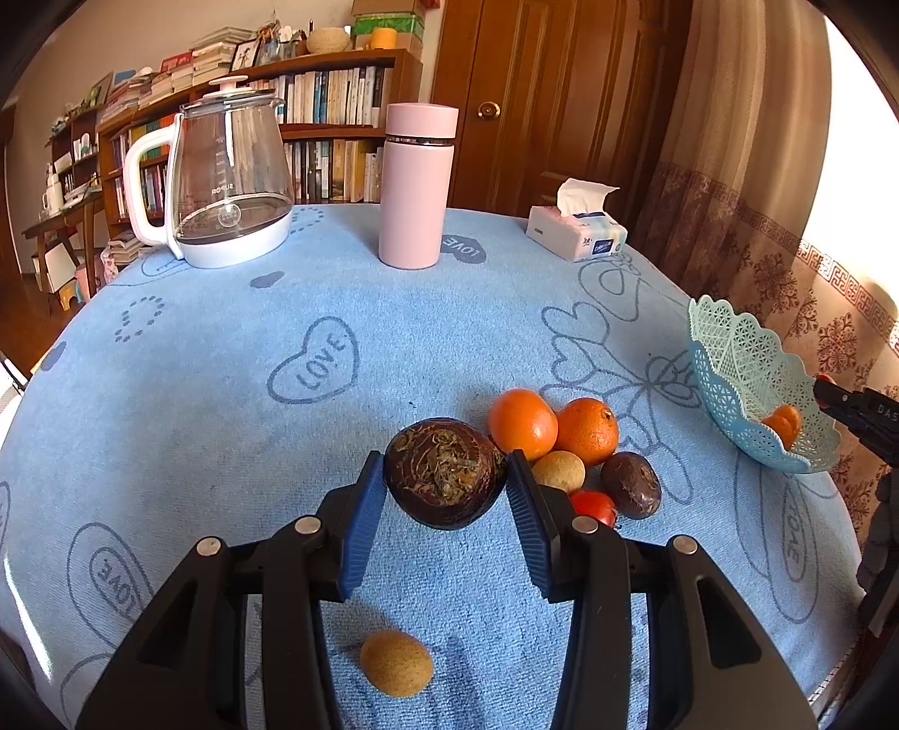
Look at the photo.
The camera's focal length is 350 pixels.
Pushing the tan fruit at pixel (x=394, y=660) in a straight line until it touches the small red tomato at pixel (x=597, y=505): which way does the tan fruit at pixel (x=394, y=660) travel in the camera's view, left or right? right
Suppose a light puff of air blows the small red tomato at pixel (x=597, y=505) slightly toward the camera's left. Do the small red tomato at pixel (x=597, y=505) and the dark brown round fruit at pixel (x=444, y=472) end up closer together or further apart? closer together
